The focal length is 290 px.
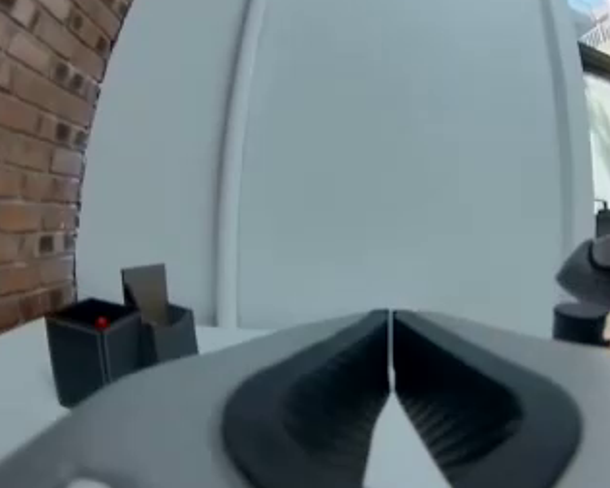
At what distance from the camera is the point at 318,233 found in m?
0.640

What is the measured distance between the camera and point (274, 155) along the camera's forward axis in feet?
2.050

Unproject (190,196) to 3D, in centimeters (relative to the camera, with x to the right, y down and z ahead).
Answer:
(-25.3, -9.6, 64.1)

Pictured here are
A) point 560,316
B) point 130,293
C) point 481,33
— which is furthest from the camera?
point 481,33

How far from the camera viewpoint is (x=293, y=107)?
61.0cm

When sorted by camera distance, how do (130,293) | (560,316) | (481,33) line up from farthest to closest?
1. (481,33)
2. (130,293)
3. (560,316)

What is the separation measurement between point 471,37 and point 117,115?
937 mm

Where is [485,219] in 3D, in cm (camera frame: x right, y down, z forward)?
(42.9, -4.2, 61.8)

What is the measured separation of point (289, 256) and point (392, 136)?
35.4cm

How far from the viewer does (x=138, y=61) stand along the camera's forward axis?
0.611 meters

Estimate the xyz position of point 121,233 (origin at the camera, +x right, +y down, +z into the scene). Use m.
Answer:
(-0.425, -0.008, 0.659)

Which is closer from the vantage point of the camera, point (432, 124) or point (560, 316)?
point (560, 316)

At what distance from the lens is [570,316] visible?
13.6cm

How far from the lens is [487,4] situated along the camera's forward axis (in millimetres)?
538

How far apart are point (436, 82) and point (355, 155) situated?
285mm

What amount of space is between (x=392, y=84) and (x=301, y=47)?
23.9cm

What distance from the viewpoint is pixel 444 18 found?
1.824 ft

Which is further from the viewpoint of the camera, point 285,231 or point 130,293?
point 285,231

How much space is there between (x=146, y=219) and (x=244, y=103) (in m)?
0.341

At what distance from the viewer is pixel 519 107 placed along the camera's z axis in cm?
57.5

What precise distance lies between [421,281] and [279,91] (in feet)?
1.782

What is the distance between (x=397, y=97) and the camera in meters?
0.593
